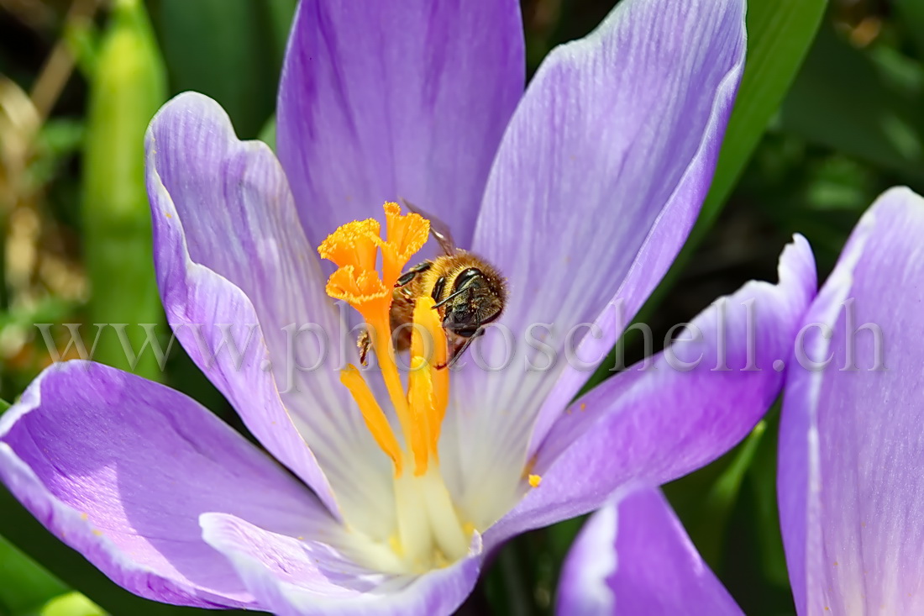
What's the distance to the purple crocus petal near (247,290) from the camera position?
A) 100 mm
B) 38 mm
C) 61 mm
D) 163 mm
A
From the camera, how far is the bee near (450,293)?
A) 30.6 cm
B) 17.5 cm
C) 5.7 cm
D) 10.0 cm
D
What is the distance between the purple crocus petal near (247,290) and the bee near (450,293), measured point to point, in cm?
1.2 cm
